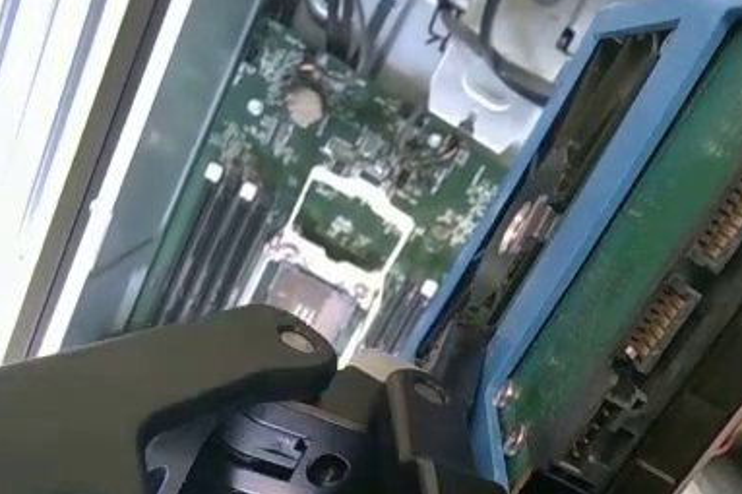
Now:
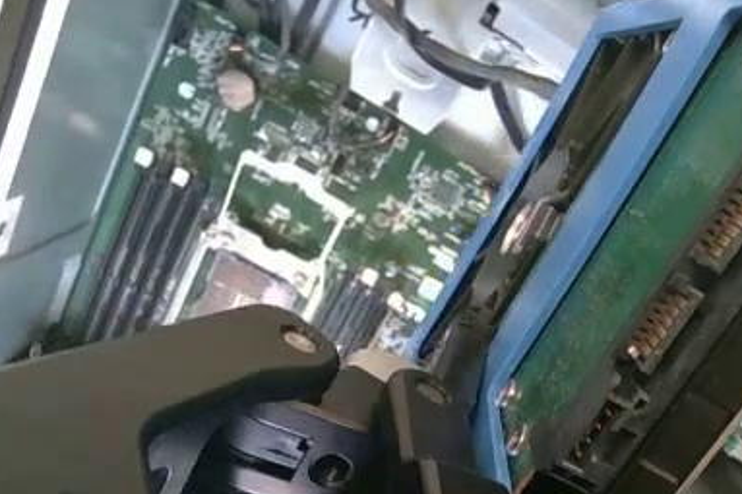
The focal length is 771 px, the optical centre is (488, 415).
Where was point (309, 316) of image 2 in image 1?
[365, 326]
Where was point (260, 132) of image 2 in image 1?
[325, 147]
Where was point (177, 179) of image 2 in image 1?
[245, 193]
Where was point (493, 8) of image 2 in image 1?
[568, 33]
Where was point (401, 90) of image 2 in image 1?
[477, 111]
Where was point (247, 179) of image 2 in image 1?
[312, 193]
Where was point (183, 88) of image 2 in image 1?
[252, 105]
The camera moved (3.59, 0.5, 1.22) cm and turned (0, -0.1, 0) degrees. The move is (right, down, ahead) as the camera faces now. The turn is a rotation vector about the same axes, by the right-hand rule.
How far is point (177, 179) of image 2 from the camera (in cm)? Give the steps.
In image 1: (245, 193)
Lens distortion: small
Corrected for the turn = (245, 193) rotated by (0, 0.1, 0) degrees = (246, 193)
Shift in x = 246 − 177 = 69 px
Pixels from centre = 246 − 488 = -242 px
Depth = (focal length × move right − pixels from centre × move ahead) ÷ shift = (771 × 3.59 − (-242) × 1.22) ÷ 69 = (2767.89 − (-295.24)) ÷ 69 = 3063.13 ÷ 69 = 44.4 cm
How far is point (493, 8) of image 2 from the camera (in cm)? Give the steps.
In image 1: (568, 33)
Lens distortion: small
Corrected for the turn = (568, 33) rotated by (0, 0.1, 0) degrees = (569, 33)
Shift in x = 569 − 493 = 76 px
Pixels from centre = 569 − 488 = 81 px
Depth = (focal length × move right − pixels from centre × move ahead) ÷ shift = (771 × 3.59 − 81 × 1.22) ÷ 76 = (2767.89 − 98.82) ÷ 76 = 2669.07 ÷ 76 = 35.1 cm
